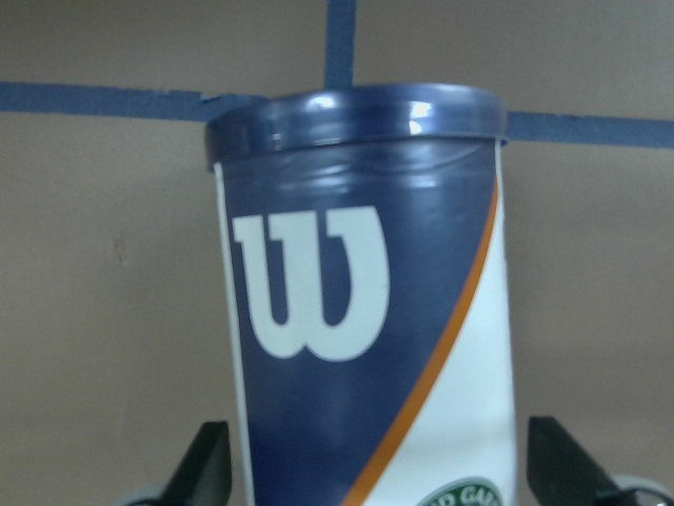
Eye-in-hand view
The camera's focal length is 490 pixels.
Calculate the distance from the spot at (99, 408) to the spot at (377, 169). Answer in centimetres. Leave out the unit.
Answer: 14.1
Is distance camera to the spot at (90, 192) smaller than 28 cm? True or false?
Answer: True.
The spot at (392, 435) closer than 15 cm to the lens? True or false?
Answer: True.
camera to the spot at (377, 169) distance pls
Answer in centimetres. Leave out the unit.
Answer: 9.6
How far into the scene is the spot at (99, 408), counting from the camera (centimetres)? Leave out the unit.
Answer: 17.4
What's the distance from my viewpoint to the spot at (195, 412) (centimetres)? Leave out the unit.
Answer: 17.5
